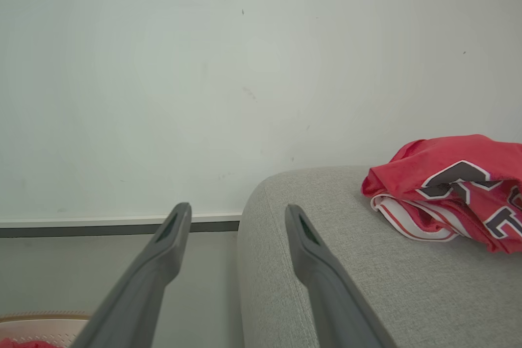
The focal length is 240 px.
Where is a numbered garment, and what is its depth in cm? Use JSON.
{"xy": [462, 185], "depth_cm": 20.8}
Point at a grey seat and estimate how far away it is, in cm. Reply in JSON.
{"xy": [460, 298], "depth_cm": 19.4}
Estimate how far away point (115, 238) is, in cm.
75.4
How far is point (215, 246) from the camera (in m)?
0.74
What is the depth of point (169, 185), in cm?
68.9
